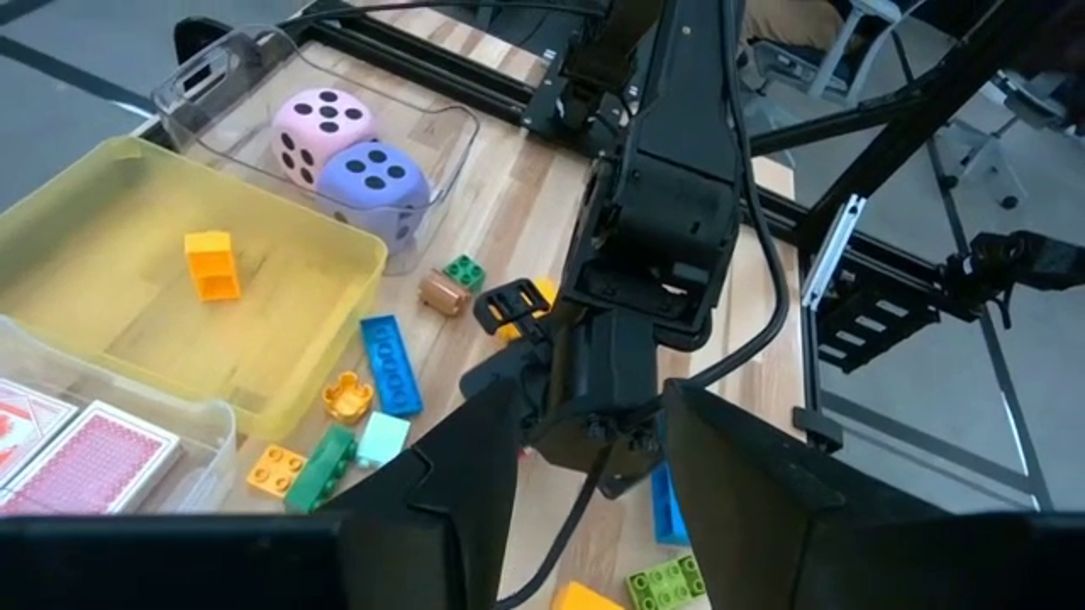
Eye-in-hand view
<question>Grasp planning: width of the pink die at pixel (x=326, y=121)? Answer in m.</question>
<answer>0.103 m</answer>
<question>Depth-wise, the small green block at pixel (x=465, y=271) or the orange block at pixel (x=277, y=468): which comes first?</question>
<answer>the orange block</answer>
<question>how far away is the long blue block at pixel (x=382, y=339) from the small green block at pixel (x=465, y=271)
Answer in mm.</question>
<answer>110 mm</answer>
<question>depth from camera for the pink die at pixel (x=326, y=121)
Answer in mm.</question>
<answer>524 mm</answer>
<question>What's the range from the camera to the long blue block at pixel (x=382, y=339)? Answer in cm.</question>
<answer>49.0 cm</answer>
